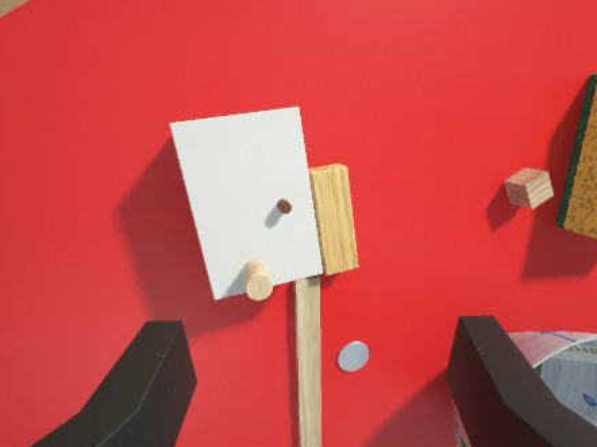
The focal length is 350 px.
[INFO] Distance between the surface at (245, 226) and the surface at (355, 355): 0.139 metres
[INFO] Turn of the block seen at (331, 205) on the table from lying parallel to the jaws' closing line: 83°
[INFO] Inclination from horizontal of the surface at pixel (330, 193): 0°
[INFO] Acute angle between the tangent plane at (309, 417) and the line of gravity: 90°
